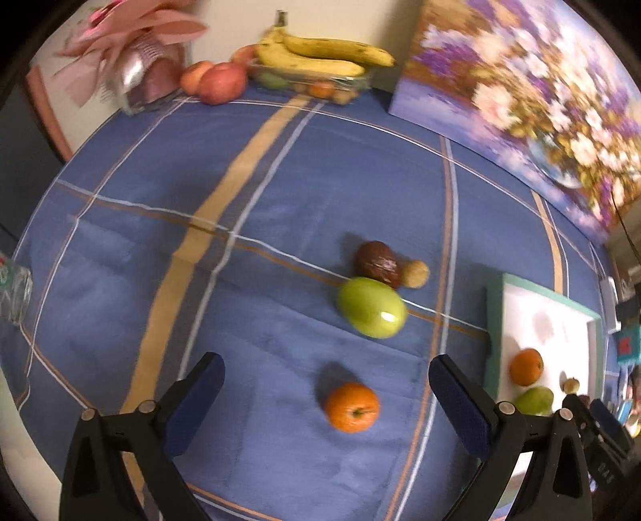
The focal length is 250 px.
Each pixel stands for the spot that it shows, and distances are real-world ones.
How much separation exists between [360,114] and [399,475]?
0.42 metres

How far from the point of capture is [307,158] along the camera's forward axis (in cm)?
24.2

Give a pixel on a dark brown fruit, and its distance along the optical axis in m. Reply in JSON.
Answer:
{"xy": [379, 264], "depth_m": 0.179}

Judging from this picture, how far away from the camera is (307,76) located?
0.26 meters

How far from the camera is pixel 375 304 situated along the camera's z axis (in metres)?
0.16

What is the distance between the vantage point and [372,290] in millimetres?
165

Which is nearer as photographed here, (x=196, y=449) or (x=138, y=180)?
(x=196, y=449)

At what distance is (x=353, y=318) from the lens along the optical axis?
16.5 centimetres

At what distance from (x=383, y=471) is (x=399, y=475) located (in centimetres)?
1.5

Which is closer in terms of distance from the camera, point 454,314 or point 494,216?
point 454,314

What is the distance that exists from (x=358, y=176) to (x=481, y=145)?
0.822 feet

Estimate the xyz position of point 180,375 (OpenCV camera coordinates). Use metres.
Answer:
(-0.109, 0.071, 0.154)

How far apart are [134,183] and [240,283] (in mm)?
200

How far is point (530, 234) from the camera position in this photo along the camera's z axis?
252 millimetres

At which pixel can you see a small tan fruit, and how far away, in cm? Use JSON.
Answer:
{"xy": [416, 273], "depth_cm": 19.0}

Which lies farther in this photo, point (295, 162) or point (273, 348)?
point (295, 162)

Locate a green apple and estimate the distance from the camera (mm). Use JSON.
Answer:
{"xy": [372, 307], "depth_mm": 162}

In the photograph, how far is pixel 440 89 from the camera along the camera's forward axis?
0.25 metres

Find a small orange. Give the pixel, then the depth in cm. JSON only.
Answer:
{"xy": [351, 406], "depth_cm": 14.0}

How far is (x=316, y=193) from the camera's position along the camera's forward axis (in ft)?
0.74

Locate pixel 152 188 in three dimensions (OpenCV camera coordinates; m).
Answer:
(-0.190, -0.103, 0.209)
